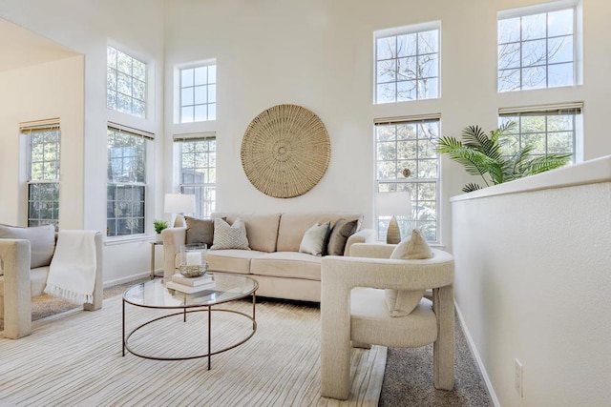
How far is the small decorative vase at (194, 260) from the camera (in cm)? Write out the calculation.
Opposite edges: (193, 243), (193, 277)
Real span ≈ 24.3 cm
Span in the image = 277 - 243 = 34 px
Focal length ≈ 330 px
Depth = focal length * real span / span in the image = 330 * 24.3 / 34 = 235.9 cm
